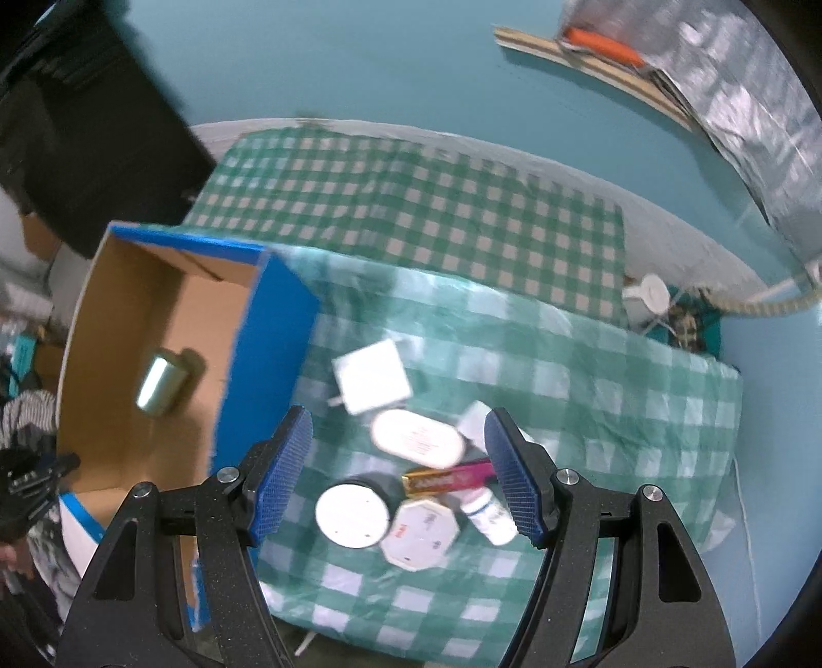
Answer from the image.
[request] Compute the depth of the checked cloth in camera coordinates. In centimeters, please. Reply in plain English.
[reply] It's 25.3 centimeters away.
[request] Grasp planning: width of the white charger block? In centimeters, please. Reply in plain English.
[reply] Maybe 5.4 centimeters.
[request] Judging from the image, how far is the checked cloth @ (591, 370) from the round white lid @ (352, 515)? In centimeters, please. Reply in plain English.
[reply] Somewhere around 24.3 centimeters.
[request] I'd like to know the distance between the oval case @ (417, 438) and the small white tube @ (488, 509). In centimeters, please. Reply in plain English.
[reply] About 8.2 centimeters, straight-line.
